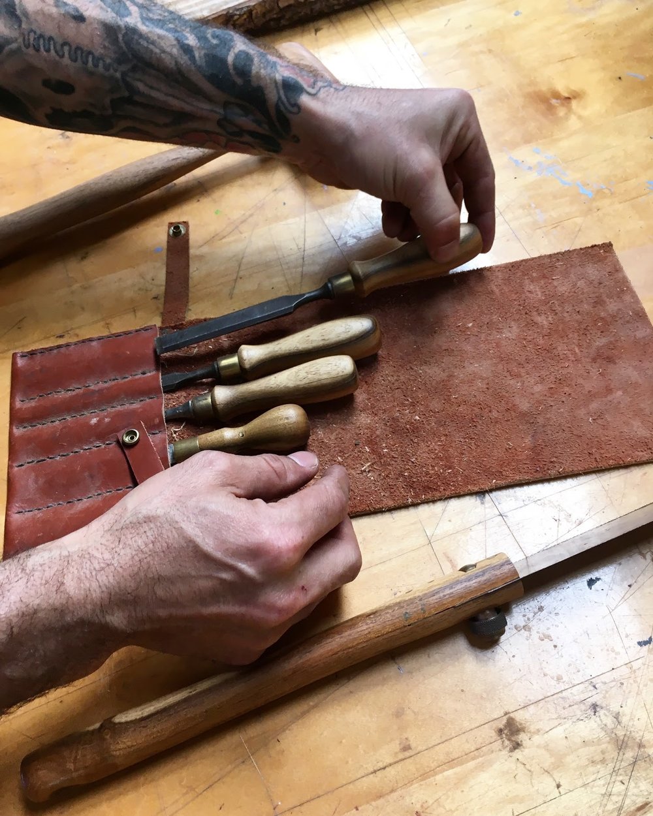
How far from the camera would you say the piece of brown leather @ [176, 276] is?
A) 36.9 centimetres
B) 19.5 centimetres
C) 10.3 centimetres
D) 69.7 centimetres
D
Planning a pinch grasp on the piece of brown leather @ [176, 276]: how wide is it, in cm?
2.0 centimetres.
checking depth order, the light wood tool handle @ [265, 681] or the screwdriver-shaped hand tool @ [335, 287] nearer the camera?
A) the screwdriver-shaped hand tool
B) the light wood tool handle
B
